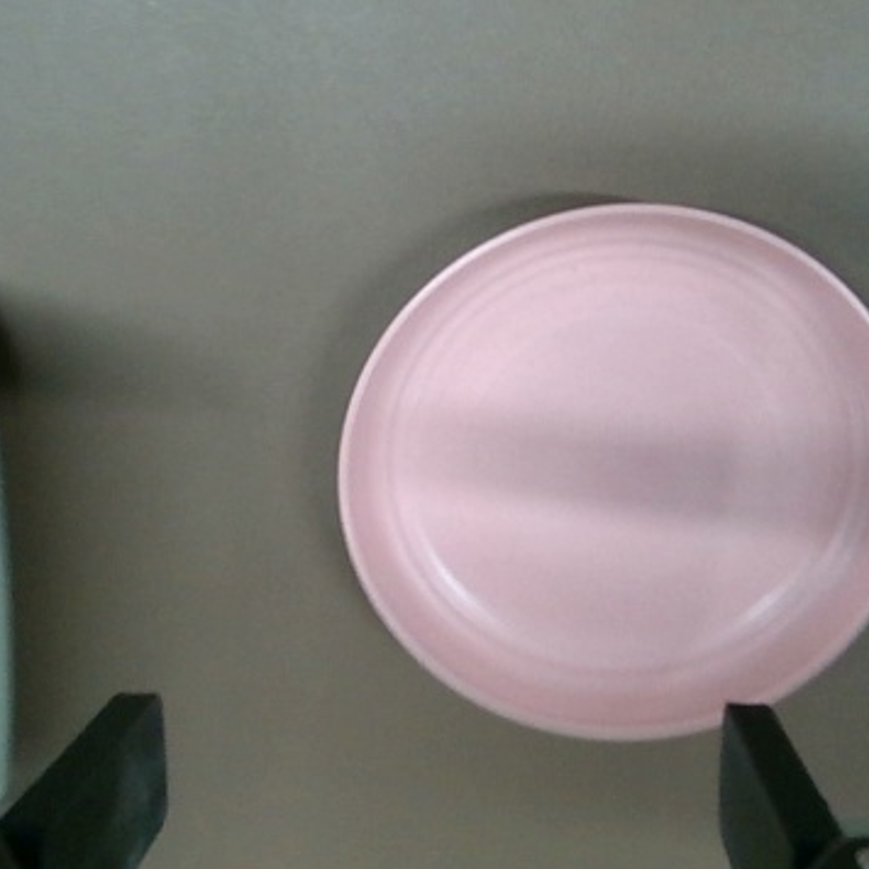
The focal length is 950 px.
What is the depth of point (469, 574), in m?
0.36
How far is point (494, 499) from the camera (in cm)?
35.5
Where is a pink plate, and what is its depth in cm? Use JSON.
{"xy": [628, 465], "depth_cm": 34.9}
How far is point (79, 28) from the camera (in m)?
0.31
